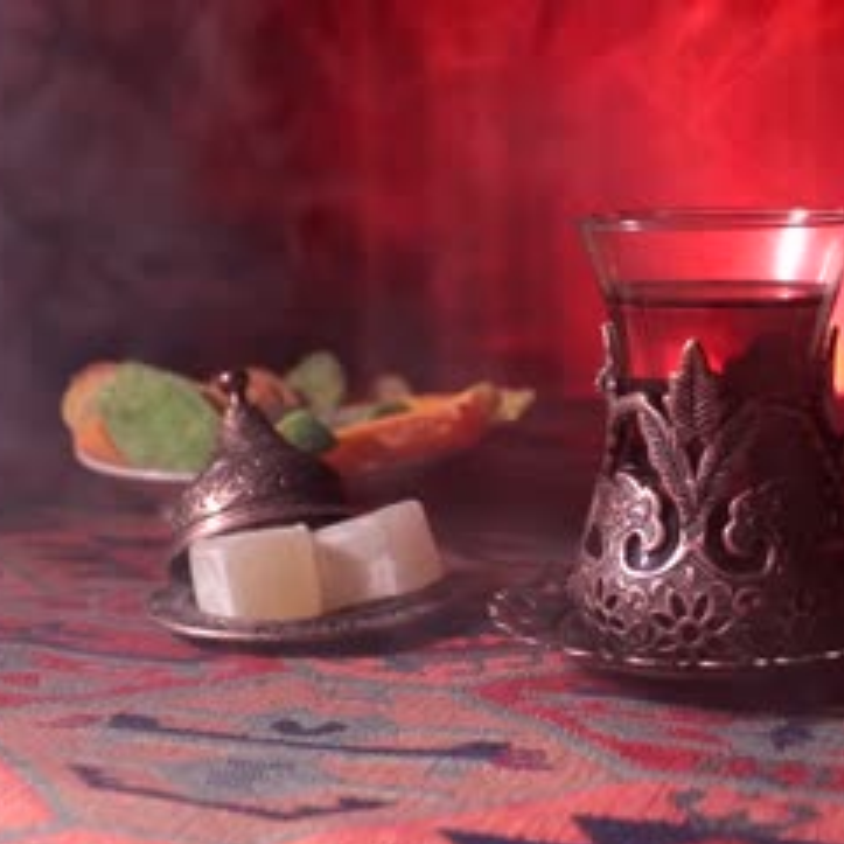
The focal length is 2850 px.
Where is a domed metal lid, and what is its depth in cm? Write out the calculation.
Pixel: (253, 478)
Opposite edges: (169, 516), (309, 453)
Span in pixels = √((309 − 169)² + (516 − 453)²) = 154 px
Actual span ≈ 4.1 cm
Distance = focal length × actual span / span in pixels = 2850 × 4.1 / 154 = 75.9 cm
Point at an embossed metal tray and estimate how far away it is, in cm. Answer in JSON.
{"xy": [579, 642], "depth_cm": 69.5}
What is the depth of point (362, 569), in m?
0.750
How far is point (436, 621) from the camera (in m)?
0.770
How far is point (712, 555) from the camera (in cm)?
68.0
